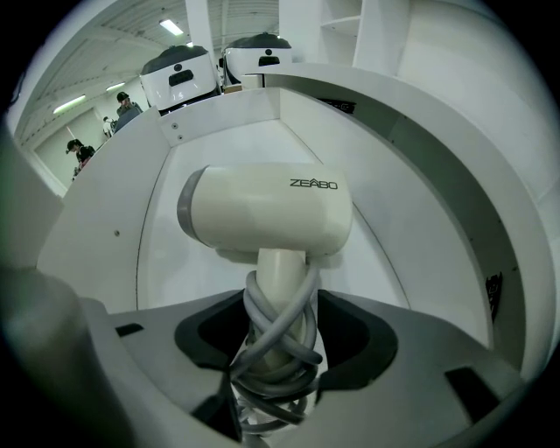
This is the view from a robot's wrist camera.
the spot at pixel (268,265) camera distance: 8.9 cm.
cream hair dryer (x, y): (268,210)
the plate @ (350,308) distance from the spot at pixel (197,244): Not in this picture.
